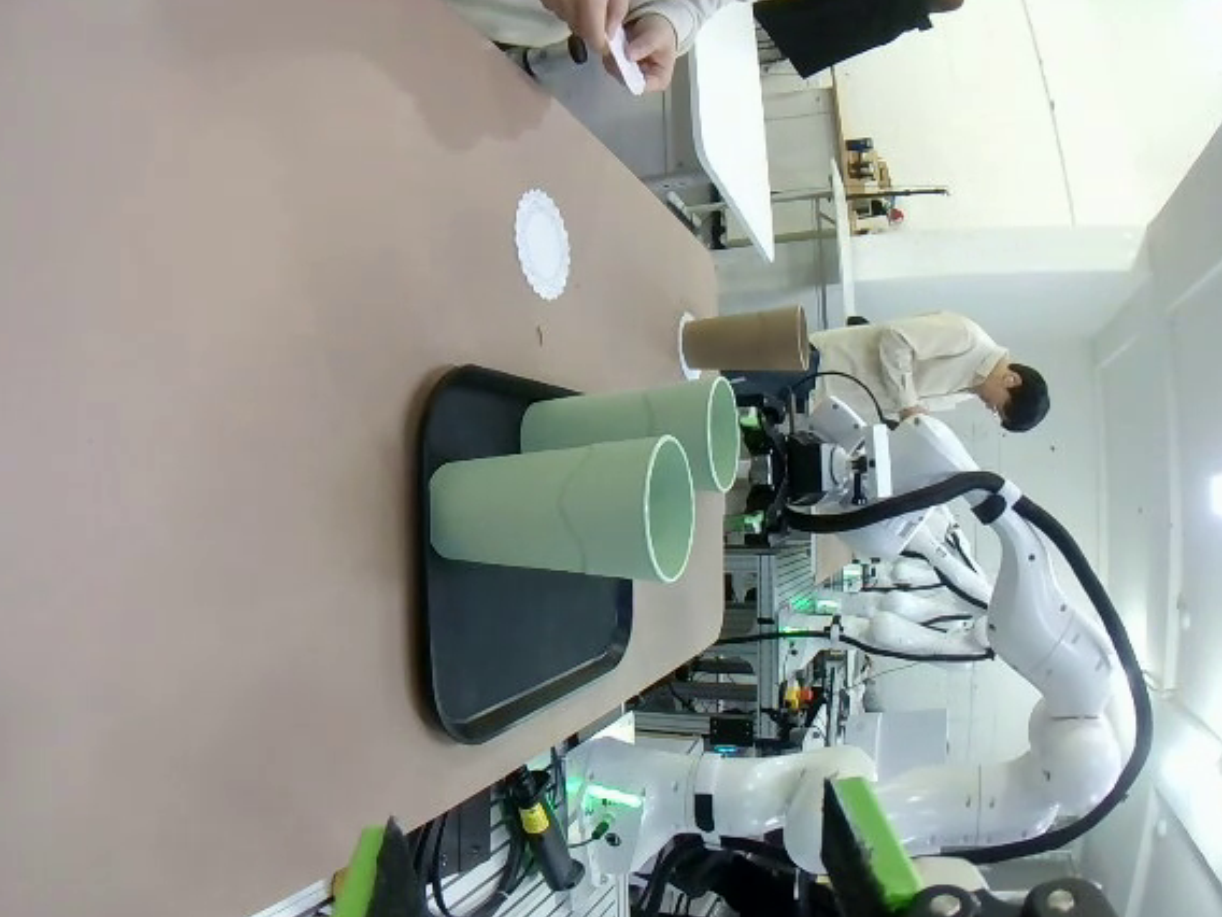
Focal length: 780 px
Check whether the width of the brown cup is under 0.03m. Answer yes or no.
No.
distance from the brown cup at (747,336) to the tray at (513,616)? (Unit: meters)
Close to 0.54m.
I'd like the distance from the camera to the tray. (Unit: meters)
I'd estimate 0.61m.
The brown cup, length end to end? (Unit: meters)
0.17m or so.
